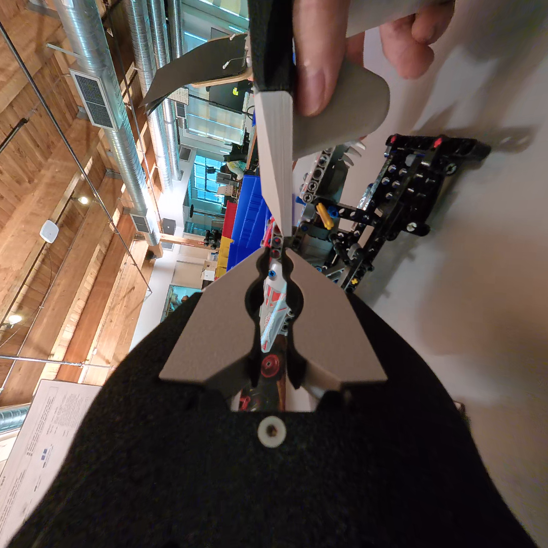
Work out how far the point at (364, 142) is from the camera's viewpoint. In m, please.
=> The camera is 0.233 metres from the point at (364, 142).
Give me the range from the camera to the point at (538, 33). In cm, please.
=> The depth is 10.2 centimetres.
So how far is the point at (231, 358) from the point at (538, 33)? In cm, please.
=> Best guess: 18.9 centimetres.
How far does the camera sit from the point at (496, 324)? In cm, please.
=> 10.1 centimetres or so.
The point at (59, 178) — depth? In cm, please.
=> Its depth is about 329.3 centimetres.
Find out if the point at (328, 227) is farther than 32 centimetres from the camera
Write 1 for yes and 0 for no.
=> 0
